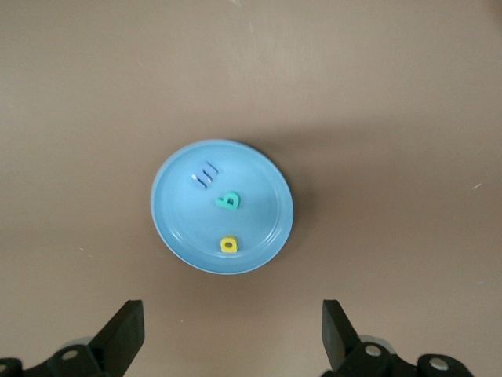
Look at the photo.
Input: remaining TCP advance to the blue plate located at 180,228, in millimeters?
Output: About 284 mm.
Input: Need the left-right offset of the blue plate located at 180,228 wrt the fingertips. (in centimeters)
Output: Approximately 9.7 cm to the left.
